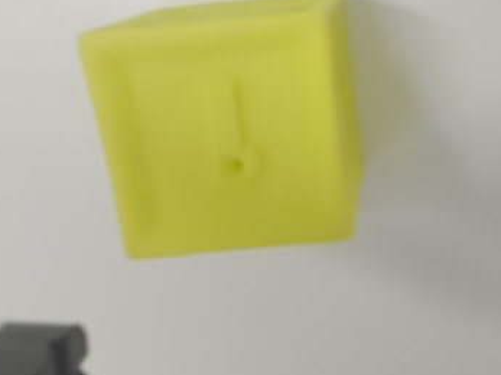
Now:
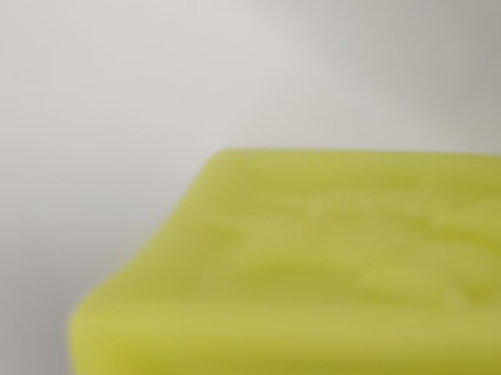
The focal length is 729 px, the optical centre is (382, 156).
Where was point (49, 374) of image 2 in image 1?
[80, 158]
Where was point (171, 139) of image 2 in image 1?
[127, 7]
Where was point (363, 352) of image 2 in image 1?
[195, 36]
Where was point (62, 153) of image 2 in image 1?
[69, 23]
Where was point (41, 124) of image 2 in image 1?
[56, 8]
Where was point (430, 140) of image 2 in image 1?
out of view
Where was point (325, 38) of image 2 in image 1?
out of view
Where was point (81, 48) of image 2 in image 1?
out of view
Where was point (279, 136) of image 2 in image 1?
out of view
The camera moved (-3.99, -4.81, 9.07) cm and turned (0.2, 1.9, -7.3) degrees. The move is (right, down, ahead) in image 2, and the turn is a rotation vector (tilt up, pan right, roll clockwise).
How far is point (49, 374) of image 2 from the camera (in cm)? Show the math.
In image 1: (80, 158)
Lens distortion: small
Corrected for the turn = (80, 158) rotated by (-0.2, -1.9, 7.3) degrees = (53, 120)
Shift in y = 120 − 374 = -254 px
Pixels from centre = 120 − 156 = -36 px
Depth = (focal length × move down − pixels from centre × move ahead) / shift = (729 × (-4.81) − (-36) × 9.07) / (-254) = (-3506.49 − (-326.52)) / (-254) = -3179.97 / (-254) = 12.5 cm
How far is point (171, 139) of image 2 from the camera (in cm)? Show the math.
In image 1: (127, 7)
Lens distortion: small
Corrected for the turn = (127, 7) rotated by (-0.2, -1.9, 7.3) degrees = (121, -25)
Shift in y = -25 − 139 = -164 px
Pixels from centre = -25 − 156 = -181 px
Depth = (focal length × move down − pixels from centre × move ahead) / shift = (729 × (-4.81) − (-181) × 9.07) / (-164) = (-3506.49 − (-1641.67)) / (-164) = -1864.82 / (-164) = 11.4 cm
